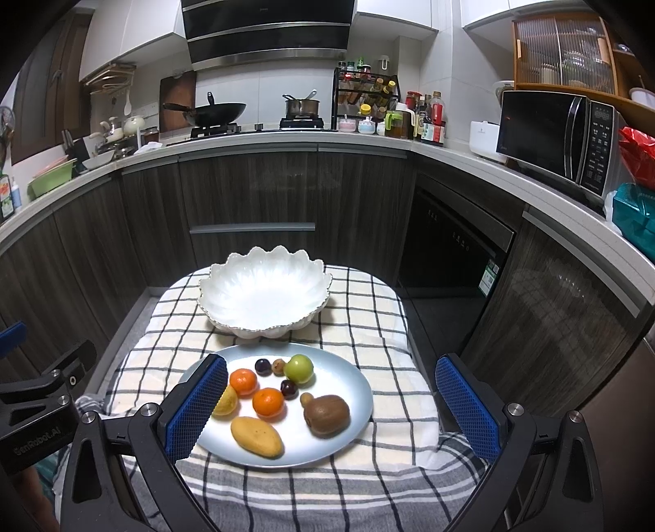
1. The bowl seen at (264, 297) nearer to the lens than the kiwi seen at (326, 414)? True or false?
False
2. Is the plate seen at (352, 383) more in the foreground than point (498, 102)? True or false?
True
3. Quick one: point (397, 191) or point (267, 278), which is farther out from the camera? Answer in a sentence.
That would be point (397, 191).
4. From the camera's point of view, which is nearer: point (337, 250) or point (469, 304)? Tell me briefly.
Point (469, 304).
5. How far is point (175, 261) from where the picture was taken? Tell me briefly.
112.3 centimetres, roughly.
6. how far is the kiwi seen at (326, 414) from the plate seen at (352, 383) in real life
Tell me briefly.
About 9.8 centimetres.
